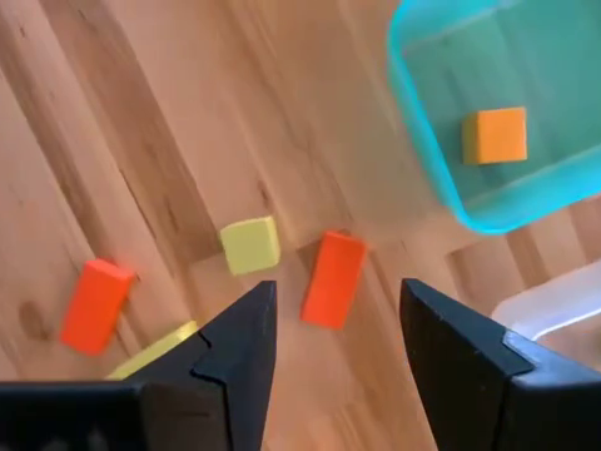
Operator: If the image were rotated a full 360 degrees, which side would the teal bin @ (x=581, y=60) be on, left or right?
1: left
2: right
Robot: 2
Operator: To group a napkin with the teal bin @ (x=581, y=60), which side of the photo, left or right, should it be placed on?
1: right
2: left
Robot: 1
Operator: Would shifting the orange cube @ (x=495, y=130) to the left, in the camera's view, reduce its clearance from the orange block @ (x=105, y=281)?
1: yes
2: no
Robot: 1
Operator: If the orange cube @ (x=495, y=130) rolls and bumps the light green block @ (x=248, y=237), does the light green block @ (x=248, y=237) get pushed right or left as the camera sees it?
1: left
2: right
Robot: 1
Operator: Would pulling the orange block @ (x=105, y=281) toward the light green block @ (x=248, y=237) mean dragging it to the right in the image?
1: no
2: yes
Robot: 2
